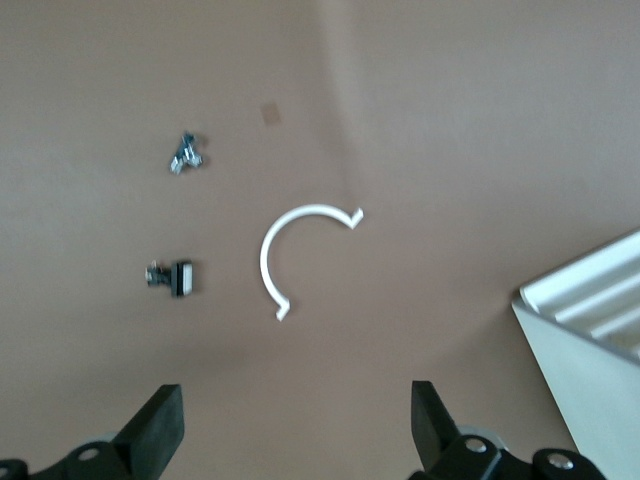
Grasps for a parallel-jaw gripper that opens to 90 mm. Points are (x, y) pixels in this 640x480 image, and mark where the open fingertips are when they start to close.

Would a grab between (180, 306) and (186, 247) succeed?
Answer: Yes

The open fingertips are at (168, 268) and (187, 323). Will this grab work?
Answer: No

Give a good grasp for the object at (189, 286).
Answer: [[172, 251], [195, 301]]

